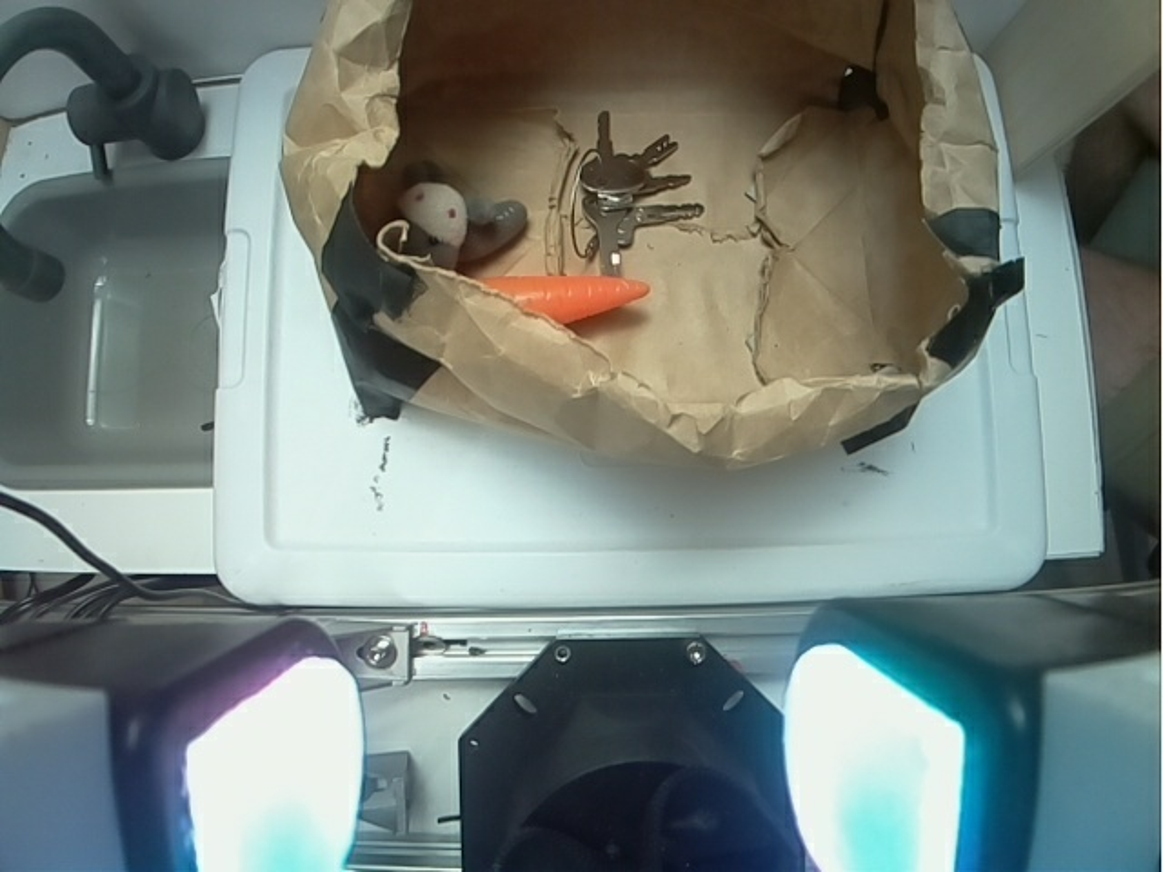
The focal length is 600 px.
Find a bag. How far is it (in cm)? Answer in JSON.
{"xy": [838, 280], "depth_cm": 29.2}
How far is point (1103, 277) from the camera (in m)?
0.292
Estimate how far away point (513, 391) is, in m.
0.190
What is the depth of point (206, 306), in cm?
30.9
